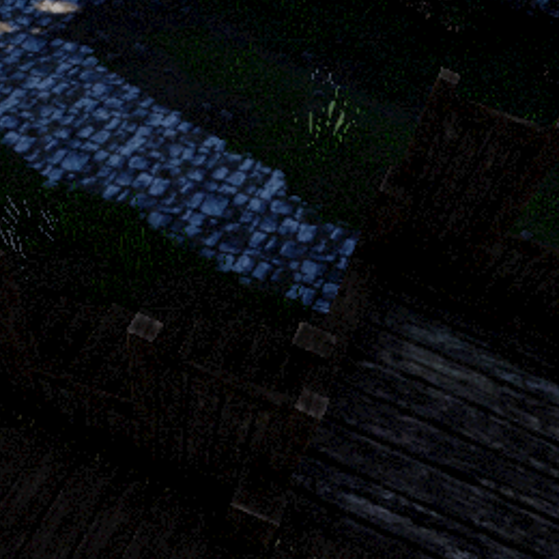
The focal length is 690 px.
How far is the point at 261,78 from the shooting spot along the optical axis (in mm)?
14804

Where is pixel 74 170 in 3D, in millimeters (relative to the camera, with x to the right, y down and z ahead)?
(-3656, -1889, 12635)

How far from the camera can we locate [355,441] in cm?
588

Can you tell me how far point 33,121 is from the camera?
44.2 ft

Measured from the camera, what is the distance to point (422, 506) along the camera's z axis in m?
5.64

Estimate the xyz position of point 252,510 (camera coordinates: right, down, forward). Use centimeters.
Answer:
(-16, 149, 435)

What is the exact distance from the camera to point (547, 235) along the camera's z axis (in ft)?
40.2

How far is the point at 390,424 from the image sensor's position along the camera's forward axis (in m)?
6.01

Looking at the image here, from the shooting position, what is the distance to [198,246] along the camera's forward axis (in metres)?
11.4

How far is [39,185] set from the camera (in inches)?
488

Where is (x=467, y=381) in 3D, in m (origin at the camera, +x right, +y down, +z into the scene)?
(1.78, 0.99, 6.36)

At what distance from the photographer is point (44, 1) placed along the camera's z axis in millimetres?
15974
